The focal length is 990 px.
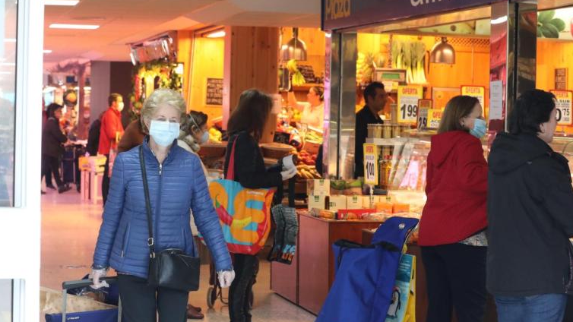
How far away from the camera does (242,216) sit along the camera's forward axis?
6.58m

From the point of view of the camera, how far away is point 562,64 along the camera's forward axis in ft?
38.6

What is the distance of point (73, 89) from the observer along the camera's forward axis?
33.0 meters

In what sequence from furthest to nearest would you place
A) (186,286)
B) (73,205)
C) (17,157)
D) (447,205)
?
(73,205) > (447,205) > (186,286) > (17,157)

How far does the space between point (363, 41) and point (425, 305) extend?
666 cm

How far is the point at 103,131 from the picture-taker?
15.5 metres

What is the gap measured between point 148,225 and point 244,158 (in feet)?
6.86

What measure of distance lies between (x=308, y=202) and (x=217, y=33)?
7201mm

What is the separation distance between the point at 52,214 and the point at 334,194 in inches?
317

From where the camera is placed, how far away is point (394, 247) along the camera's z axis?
538 centimetres

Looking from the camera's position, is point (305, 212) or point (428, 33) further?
point (428, 33)

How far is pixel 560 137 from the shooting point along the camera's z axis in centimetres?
626

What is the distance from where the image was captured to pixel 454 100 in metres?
5.54

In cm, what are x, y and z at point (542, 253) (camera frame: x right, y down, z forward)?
(110, 40, 429)

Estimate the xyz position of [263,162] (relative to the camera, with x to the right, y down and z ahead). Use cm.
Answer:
(-15, 1, 656)

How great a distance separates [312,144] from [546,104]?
7867 millimetres

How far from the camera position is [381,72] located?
11.9 m

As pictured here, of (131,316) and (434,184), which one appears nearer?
(131,316)

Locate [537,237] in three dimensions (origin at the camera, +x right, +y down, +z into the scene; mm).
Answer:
(1078, 328, 4307)

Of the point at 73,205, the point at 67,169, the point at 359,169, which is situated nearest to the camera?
the point at 359,169

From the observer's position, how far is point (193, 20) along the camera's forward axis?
39.9 ft

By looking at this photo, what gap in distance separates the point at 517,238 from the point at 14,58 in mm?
2364
